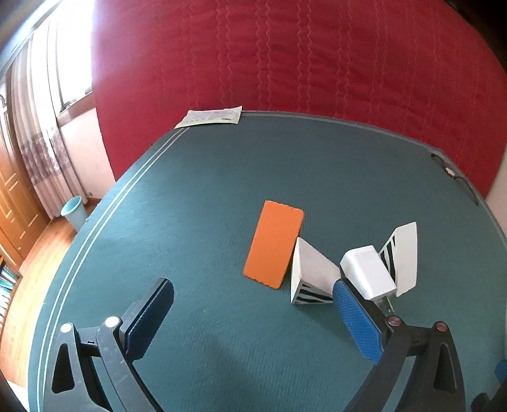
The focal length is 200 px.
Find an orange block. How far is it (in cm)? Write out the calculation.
Location: (279, 225)
Edge pixels: (261, 282), (285, 205)
Span in the image = sqrt((285 - 261)^2 + (282 - 205)^2) = 81 px
Physical span: about 5.8 cm
Depth = focal length * physical span / span in the image = 200 * 5.8 / 81 = 14.3 cm
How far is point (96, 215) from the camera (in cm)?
19.3
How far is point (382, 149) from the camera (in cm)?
30.2
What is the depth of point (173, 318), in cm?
11.9
